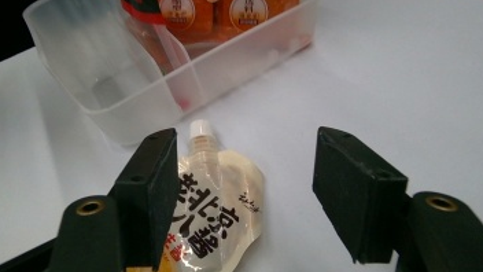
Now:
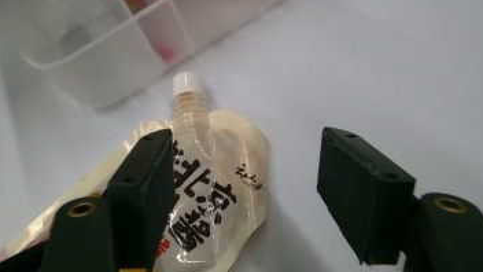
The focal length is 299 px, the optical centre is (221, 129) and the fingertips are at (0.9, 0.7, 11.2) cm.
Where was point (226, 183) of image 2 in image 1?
[231, 207]
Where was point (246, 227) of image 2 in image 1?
[246, 239]
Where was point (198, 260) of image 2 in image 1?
[208, 265]
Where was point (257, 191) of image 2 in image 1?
[255, 213]
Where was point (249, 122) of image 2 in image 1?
[249, 161]
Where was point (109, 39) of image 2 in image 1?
[143, 94]
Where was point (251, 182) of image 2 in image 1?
[250, 206]
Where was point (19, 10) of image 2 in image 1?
[67, 63]
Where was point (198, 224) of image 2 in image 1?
[209, 238]
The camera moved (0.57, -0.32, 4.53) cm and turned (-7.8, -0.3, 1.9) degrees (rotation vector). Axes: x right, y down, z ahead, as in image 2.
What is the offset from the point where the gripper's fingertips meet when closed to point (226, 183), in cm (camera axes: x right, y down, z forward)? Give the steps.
Match in image 1: (231, 207)
Lens distortion: small
Without the rotation = (231, 207) rotated by (7.8, 0.3, -1.9) degrees = (234, 164)
Shift in y = 164 − 183 = -19 px
Pixels from centre = 164 − 129 = 35 px
Depth = (focal length × move down − pixels from centre × move ahead) ÷ shift = (299 × (-0.32) − 35 × 4.53) ÷ (-19) = (-95.68 − 158.55) ÷ (-19) = -254.23 ÷ (-19) = 13.4 cm
Right of the camera = (x − centre x) × depth ÷ focal length = (226 − 221) × 13.4 ÷ 299 = 0.2 cm
Down from the camera = (y − centre y) × depth ÷ focal length = (183 − 129) × 13.4 ÷ 299 = 2.4 cm
From the fingertips = (right, down, depth) − fingertips = (0.2, 2.4, 13.4) − (0.9, 0.7, 11.2) = (-0.7, 1.7, 2.2) cm
Would closing now pinch that exact spot? no
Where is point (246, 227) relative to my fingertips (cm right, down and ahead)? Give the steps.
Match in image 1: (246, 239)
Lens distortion: small
Without the rotation = (246, 239) rotated by (7.8, 0.3, -1.9) degrees = (249, 194)
Shift in y = 194 − 227 = -33 px
Pixels from centre = 194 − 129 = 65 px
Depth = (focal length × move down − pixels from centre × move ahead) ÷ shift = (299 × (-0.32) − 65 × 4.53) ÷ (-33) = (-95.68 − 294.45) ÷ (-33) = -390.13 ÷ (-33) = 11.8 cm
Right of the camera = (x − centre x) × depth ÷ focal length = (246 − 221) × 11.8 ÷ 299 = 1.0 cm
Down from the camera = (y − centre y) × depth ÷ focal length = (227 − 129) × 11.8 ÷ 299 = 3.9 cm
From the fingertips = (right, down, depth) − fingertips = (1.0, 3.9, 11.8) − (0.9, 0.7, 11.2) = (0.1, 3.2, 0.6) cm
Would closing now pinch that exact spot? no
